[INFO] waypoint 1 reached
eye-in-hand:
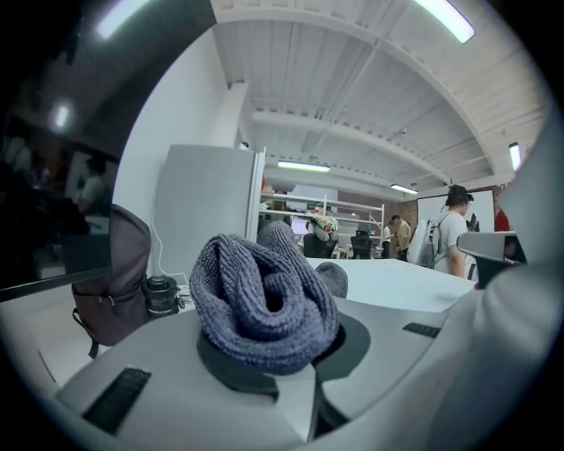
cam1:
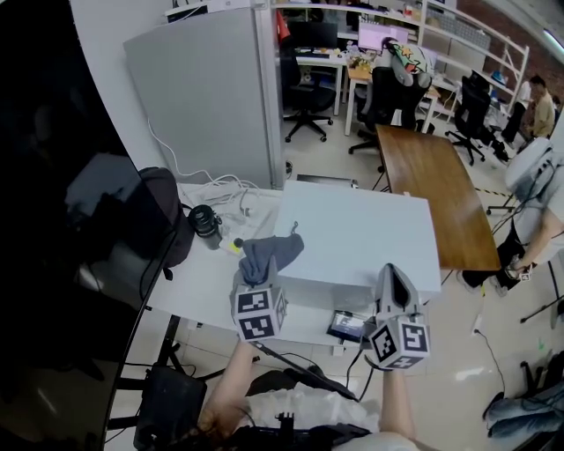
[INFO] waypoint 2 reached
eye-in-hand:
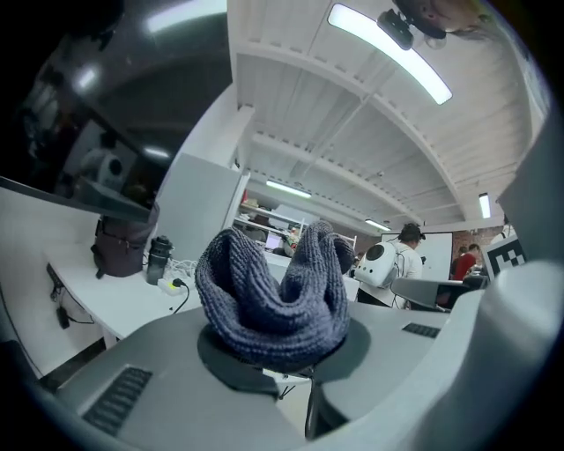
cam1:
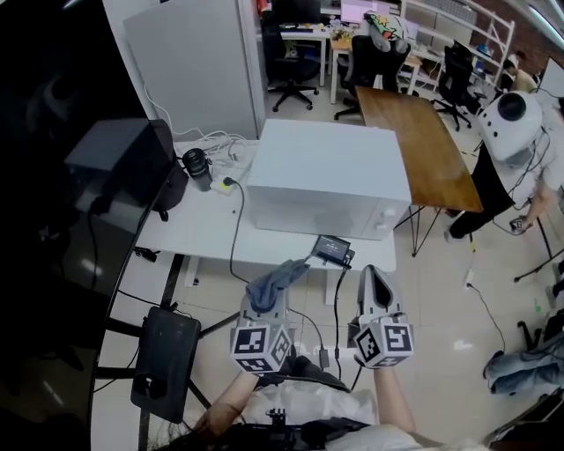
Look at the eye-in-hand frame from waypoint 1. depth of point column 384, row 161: 271.9 centimeters
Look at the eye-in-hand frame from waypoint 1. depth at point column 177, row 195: 58.5 centimeters
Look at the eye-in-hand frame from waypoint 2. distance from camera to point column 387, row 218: 394.7 centimeters
